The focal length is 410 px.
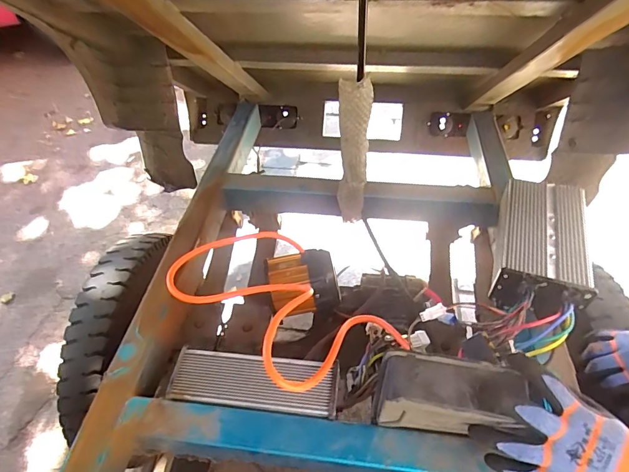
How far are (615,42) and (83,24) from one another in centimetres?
89.8

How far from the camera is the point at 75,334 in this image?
0.685 meters

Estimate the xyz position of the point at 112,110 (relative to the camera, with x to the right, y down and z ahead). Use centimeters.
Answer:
(-39.7, -24.6, 79.3)

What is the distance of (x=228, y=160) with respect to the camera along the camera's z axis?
90.0 centimetres

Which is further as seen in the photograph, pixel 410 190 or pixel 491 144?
pixel 491 144

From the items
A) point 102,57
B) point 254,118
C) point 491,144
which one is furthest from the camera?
point 254,118

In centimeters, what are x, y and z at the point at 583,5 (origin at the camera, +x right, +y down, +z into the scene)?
(34.0, -29.1, 51.1)

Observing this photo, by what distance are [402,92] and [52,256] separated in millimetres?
1287

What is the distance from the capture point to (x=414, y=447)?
0.498 meters

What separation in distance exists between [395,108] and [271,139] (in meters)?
1.010

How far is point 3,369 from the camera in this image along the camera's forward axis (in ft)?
3.702

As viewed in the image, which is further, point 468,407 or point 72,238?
point 72,238

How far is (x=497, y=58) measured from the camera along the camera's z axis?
2.614 ft

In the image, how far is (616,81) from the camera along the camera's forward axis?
70.5 cm

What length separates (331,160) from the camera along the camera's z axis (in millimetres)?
1780

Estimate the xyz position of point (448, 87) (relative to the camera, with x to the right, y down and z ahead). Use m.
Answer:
(0.354, -0.390, 1.066)

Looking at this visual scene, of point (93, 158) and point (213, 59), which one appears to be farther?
point (93, 158)

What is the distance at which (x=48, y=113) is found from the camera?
2047mm

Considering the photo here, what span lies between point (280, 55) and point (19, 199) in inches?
53.42

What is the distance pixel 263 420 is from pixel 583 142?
739 mm

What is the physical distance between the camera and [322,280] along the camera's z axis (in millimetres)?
820

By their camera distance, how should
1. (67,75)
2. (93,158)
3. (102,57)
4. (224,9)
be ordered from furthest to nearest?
(67,75), (93,158), (102,57), (224,9)

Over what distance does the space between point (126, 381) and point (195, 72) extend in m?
0.761
